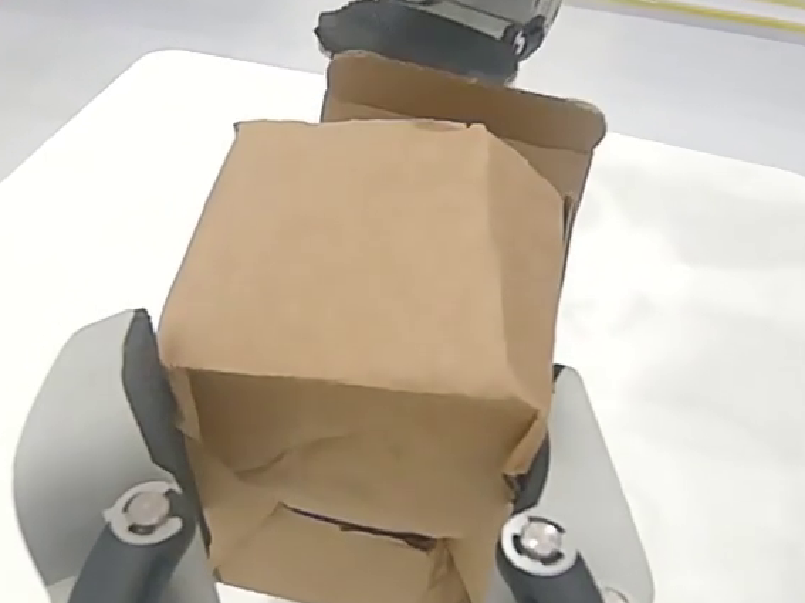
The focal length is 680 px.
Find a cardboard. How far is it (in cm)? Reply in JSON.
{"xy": [357, 332], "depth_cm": 10.9}
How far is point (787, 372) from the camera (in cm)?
39.1
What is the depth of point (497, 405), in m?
0.103
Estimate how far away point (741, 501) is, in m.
0.324
